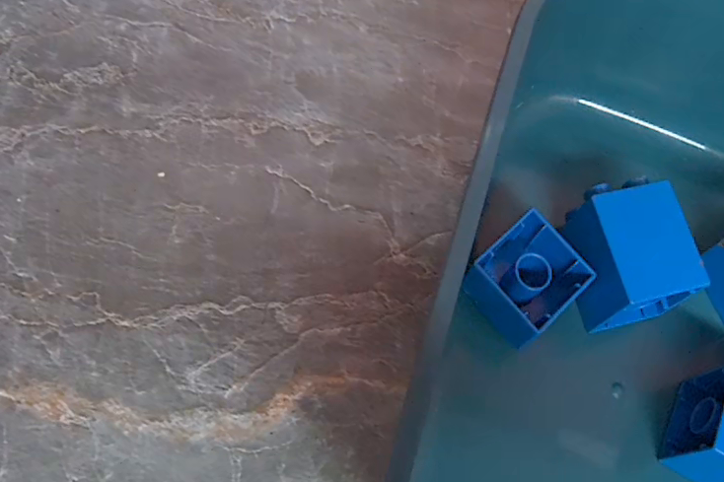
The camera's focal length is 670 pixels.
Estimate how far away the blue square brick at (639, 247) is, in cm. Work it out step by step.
Real span ≈ 3.6 cm
Edges: (587, 262), (691, 233)
Span in pixels = √((691 − 587)² + (262 − 233)²) = 108 px
Distance from the camera = focal length × real span / span in pixels = 670 × 3.6 / 108 = 22.3 cm
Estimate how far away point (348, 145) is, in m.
0.26
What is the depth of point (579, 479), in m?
0.23
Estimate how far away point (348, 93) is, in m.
0.27
